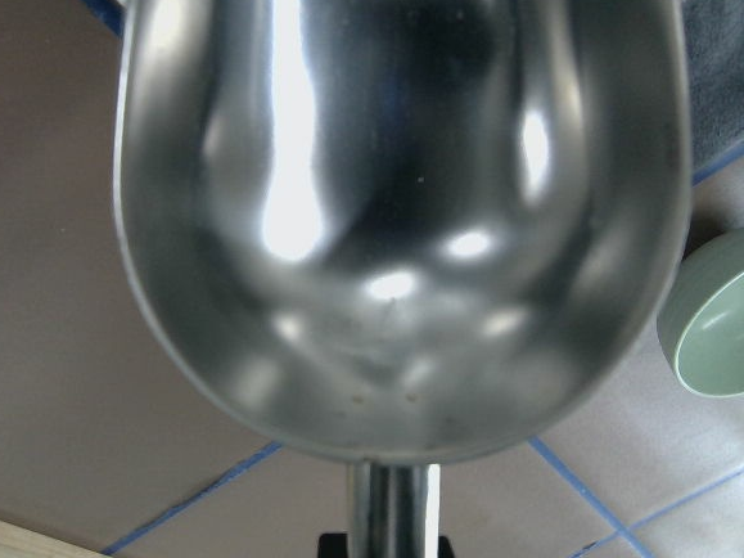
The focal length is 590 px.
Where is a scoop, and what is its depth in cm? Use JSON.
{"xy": [402, 156], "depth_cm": 13.4}
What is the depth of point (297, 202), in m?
0.132
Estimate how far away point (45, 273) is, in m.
0.335
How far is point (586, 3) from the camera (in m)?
0.138
